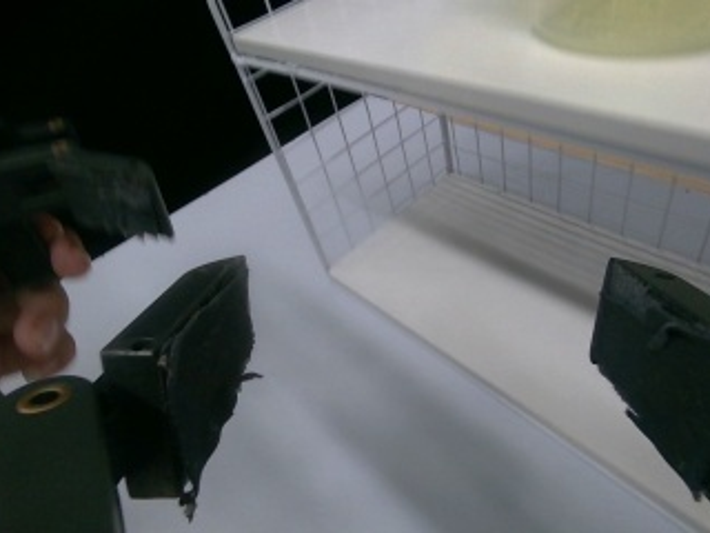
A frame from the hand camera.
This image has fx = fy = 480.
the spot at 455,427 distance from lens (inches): 11.2
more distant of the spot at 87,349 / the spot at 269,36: spot at 87,349
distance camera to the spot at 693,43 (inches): 5.7
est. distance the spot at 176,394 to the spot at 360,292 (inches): 11.7
